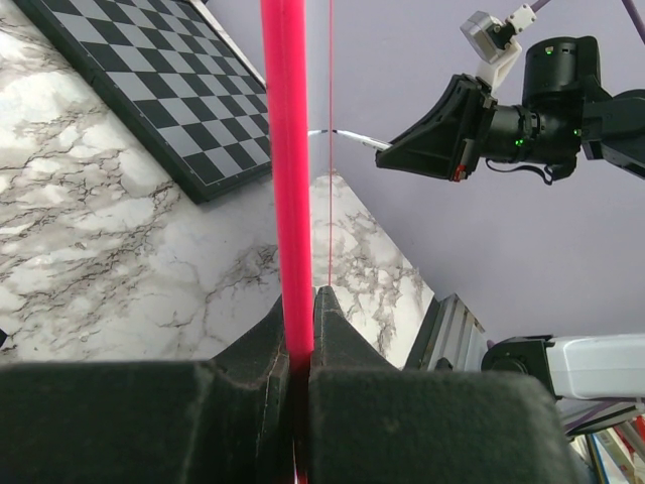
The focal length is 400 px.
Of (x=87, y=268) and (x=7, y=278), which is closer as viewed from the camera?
(x=7, y=278)

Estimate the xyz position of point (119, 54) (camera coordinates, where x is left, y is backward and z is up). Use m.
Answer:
(0.211, -0.400, 0.196)

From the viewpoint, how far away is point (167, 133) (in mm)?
381

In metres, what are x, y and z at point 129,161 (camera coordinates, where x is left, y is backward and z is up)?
(0.176, -0.352, 0.076)

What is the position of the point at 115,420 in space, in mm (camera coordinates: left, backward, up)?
(17, -31, -14)

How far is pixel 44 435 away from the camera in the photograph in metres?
0.030

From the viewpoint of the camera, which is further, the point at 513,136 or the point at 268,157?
the point at 268,157

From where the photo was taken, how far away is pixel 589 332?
66.8cm

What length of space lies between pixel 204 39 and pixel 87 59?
0.249 m

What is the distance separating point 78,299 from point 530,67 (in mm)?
473

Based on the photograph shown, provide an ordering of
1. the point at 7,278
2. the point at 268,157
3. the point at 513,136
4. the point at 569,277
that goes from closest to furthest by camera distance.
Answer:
1. the point at 7,278
2. the point at 513,136
3. the point at 268,157
4. the point at 569,277

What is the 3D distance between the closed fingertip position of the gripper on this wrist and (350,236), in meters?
0.444

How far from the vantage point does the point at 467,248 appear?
0.707 m

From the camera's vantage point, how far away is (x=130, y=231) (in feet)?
1.019

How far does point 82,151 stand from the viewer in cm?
32.1

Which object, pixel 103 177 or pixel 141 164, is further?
pixel 141 164

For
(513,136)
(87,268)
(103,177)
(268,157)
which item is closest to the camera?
(87,268)

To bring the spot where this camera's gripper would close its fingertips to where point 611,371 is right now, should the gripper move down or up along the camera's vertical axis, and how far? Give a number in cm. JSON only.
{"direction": "down", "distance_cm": 9.6}

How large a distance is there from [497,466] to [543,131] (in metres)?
0.439

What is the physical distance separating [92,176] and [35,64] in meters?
0.125

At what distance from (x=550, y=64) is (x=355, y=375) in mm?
476

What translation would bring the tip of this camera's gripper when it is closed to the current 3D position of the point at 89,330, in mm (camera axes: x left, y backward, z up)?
(141, -95, -33)

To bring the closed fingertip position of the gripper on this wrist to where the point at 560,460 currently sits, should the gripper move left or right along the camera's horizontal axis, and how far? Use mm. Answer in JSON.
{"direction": "right", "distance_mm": 24}

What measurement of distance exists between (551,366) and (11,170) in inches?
19.07

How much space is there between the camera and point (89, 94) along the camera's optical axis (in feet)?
1.200

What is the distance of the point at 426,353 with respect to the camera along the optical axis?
0.546 meters

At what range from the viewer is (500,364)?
0.409m
